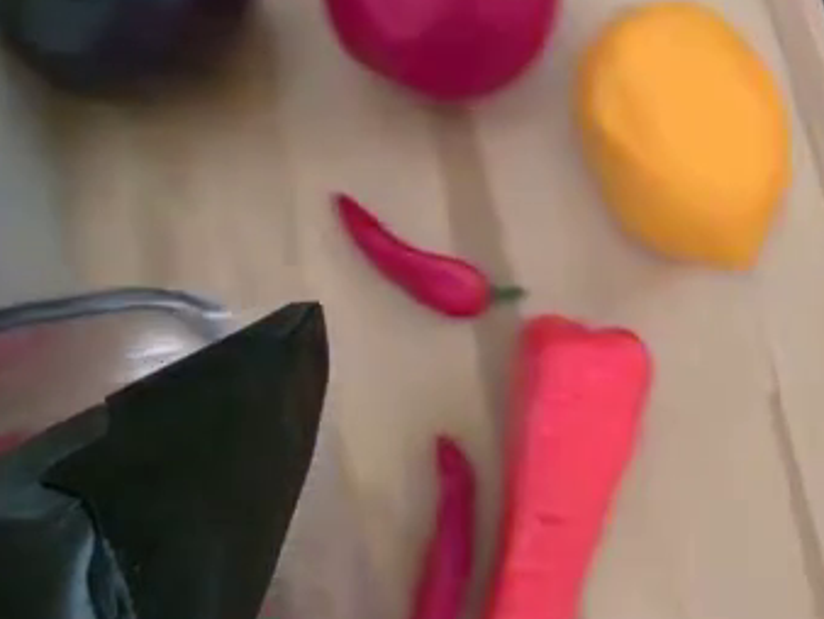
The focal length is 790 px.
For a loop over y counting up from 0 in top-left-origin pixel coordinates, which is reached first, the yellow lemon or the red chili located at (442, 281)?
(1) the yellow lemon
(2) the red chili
1
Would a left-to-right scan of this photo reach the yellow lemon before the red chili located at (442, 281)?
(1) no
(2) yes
1
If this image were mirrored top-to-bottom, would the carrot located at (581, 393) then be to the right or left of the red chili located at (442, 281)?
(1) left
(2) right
2
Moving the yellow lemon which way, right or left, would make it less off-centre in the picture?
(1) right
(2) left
2
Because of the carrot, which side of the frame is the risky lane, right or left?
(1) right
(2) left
1
